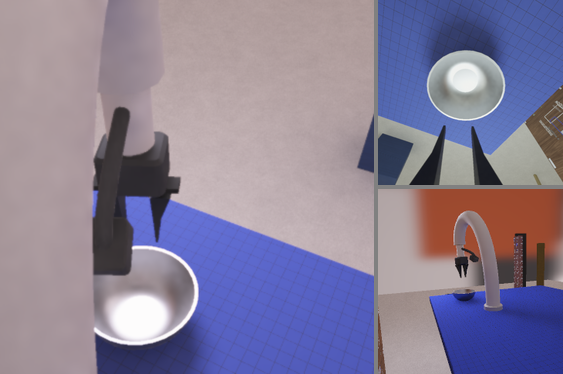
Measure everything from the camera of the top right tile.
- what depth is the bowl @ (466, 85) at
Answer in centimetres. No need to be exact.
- 25 centimetres, roughly.
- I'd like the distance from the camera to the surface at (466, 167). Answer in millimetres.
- Roughly 1662 millimetres from the viewpoint.
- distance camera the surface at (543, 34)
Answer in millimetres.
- It's about 212 millimetres away.
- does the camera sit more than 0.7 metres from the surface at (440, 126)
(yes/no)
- No
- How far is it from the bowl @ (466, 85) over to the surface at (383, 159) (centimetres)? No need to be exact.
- I get 146 centimetres.
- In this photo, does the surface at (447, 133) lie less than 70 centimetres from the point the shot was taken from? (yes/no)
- Yes
